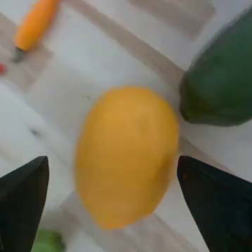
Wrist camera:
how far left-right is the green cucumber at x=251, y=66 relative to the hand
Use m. Right by 0.064 m
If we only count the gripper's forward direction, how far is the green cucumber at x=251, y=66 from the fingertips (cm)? About 1.2 cm
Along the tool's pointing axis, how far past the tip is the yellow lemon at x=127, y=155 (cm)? About 0.7 cm
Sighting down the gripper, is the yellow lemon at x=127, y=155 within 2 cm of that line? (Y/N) Y
